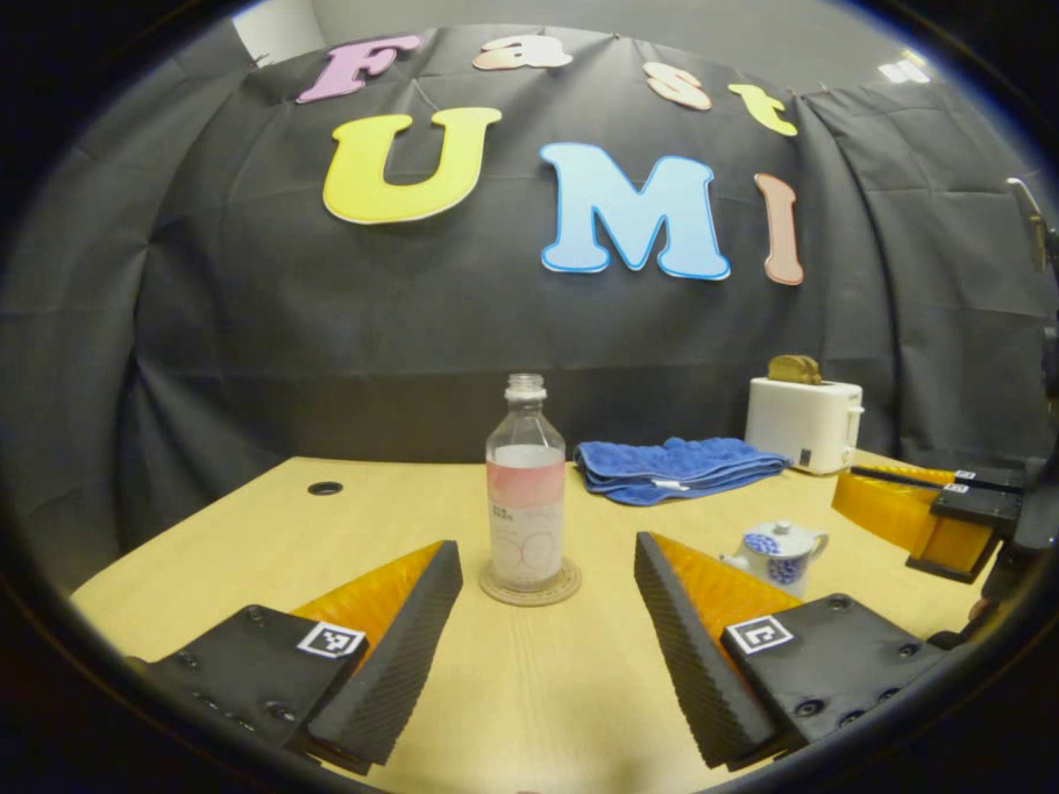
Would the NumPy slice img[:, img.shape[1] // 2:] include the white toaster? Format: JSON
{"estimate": "yes"}

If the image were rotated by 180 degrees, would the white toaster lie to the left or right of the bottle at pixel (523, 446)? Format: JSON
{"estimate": "left"}

